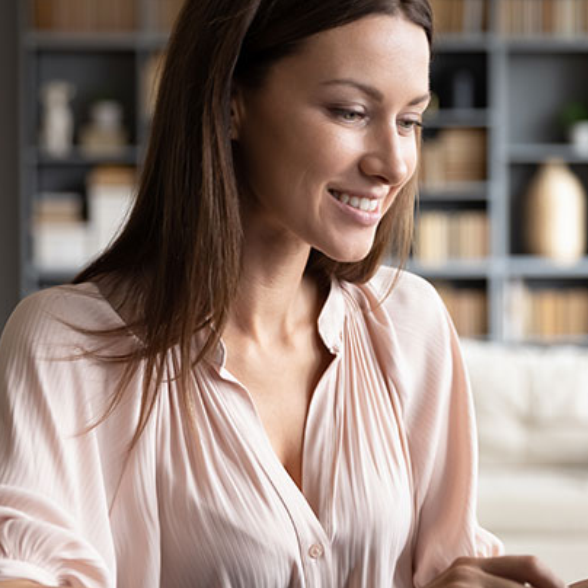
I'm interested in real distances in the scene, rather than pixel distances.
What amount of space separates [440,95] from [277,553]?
5431 millimetres

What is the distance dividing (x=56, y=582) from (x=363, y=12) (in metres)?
0.59

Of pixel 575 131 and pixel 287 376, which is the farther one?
pixel 575 131

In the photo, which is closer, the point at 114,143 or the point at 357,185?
the point at 357,185

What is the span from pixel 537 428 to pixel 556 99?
8.84 ft

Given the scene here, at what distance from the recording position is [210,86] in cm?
131

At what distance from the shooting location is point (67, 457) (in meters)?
1.23

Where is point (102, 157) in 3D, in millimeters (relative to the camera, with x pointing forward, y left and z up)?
(6402, 889, 632)

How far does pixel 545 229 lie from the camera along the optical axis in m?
6.38

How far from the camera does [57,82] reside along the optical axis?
6579mm

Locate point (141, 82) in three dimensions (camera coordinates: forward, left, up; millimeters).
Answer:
(6406, 707, 984)

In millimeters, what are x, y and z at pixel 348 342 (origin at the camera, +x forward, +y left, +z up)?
(1494, -60, -53)

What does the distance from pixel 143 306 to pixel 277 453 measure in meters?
0.21

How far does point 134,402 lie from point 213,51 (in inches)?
13.5

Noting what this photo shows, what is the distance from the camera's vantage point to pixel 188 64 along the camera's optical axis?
1320mm

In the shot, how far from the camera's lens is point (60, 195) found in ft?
21.1

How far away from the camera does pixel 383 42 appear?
129 centimetres

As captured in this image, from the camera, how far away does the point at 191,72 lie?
4.33 ft

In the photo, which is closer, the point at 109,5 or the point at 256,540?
the point at 256,540

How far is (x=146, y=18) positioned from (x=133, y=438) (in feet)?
17.4

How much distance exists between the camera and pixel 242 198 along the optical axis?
1.39 metres
